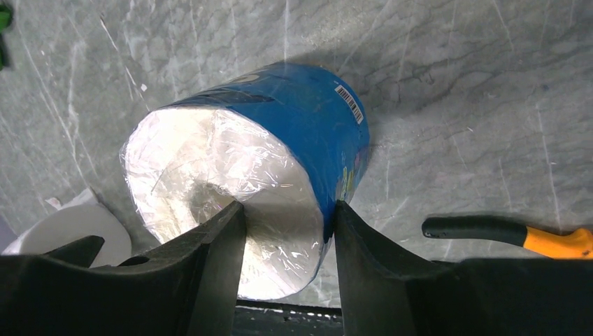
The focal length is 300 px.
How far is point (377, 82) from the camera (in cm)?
18.8
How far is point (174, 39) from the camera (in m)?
0.231
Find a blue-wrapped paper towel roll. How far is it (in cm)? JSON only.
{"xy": [258, 143], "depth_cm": 11.9}
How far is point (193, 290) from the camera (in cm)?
7.2
